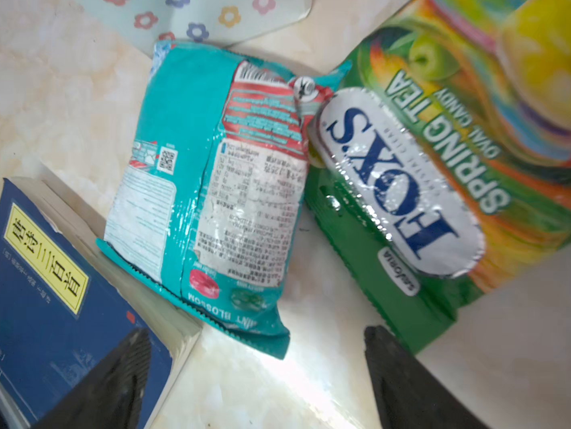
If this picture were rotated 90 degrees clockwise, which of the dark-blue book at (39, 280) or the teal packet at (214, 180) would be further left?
the dark-blue book
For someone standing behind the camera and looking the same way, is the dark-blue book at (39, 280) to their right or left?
left
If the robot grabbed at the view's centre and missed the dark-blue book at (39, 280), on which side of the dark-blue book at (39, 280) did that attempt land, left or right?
right
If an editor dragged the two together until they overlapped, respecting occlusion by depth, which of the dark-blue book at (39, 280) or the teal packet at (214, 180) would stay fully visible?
the teal packet
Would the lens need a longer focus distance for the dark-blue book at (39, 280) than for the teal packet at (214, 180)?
yes
